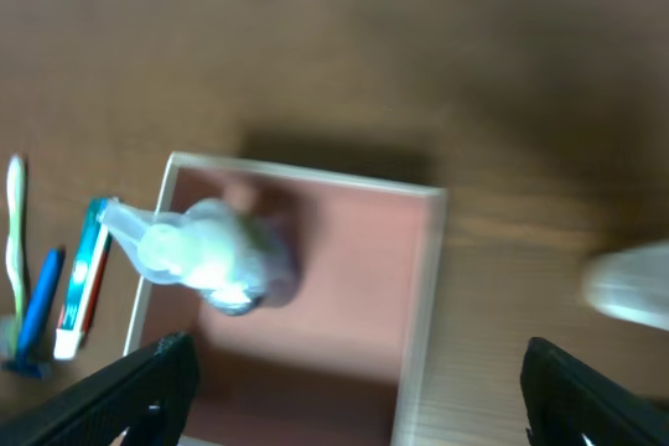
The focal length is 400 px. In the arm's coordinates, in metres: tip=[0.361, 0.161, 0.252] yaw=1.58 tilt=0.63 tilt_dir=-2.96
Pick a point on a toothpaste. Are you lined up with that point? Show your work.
Toothpaste: pixel (93, 242)
Going straight down, the gripper lands at: (391, 319)
Gap right in the picture: about -0.271 m
Gap up in the picture: about 0.067 m
Picture right, in the arm's axes = (cos(yaw), sin(yaw)) = (cos(1.58), sin(1.58)) = (-0.009, 1.000)
Picture up, in the arm's axes = (-sin(yaw), cos(yaw)) = (-1.000, -0.009)
Move = gap right * picture right + gap up * picture up = -0.271 * (-0.009, 1.000) + 0.067 * (-1.000, -0.009) = (-0.065, -0.272) m
Target = tip + move = (0.361, 0.161) + (-0.065, -0.272) = (0.296, -0.111) m
Distance to move = sqrt((-0.065)^2 + (-0.272)^2) = 0.280 m
Lined up (within 0.02 m)? 0.280 >= 0.02, so no
